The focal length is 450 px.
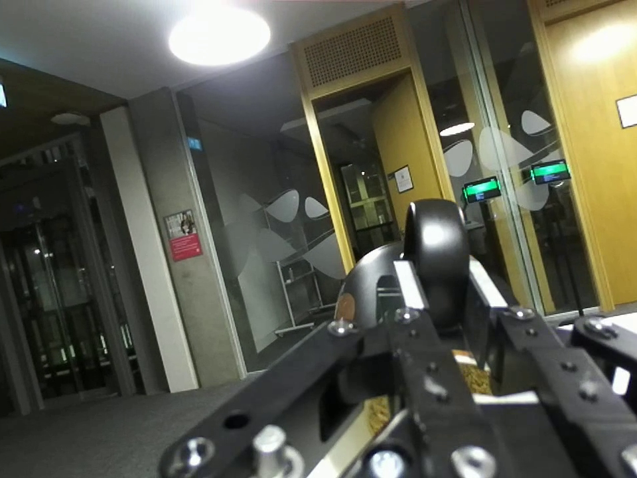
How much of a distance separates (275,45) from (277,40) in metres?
0.101

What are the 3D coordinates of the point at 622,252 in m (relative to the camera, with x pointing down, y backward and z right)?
(0.107, -3.397, 2.384)

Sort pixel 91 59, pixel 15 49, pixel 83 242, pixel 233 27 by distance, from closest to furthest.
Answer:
pixel 233 27
pixel 15 49
pixel 91 59
pixel 83 242

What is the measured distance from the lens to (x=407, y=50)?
12.030ft

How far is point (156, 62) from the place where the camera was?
3.799m

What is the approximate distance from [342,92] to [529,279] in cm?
224.8

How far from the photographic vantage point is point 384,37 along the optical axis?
371.1cm

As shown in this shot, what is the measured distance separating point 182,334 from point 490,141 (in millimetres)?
3295

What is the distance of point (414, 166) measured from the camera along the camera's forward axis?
403.1 centimetres

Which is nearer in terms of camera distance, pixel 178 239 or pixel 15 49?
pixel 15 49

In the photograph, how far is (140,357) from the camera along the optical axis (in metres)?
4.645

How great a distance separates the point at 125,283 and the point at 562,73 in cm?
437.8

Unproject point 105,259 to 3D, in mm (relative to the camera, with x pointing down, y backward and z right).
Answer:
(216, -4846, -2174)

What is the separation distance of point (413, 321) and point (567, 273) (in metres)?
4.049

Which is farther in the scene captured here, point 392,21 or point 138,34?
point 392,21

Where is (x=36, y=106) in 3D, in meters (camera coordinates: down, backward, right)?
(-1.134, -4.071, -2.402)

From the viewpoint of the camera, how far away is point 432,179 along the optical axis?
3.810m

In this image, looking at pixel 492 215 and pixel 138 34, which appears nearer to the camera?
pixel 138 34

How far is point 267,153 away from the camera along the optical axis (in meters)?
5.713

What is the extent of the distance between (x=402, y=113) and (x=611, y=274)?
2.172m

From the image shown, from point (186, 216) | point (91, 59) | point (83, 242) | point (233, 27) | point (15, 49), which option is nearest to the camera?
point (233, 27)

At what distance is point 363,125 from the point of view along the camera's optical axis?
15.705ft

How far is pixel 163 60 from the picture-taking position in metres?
3.770
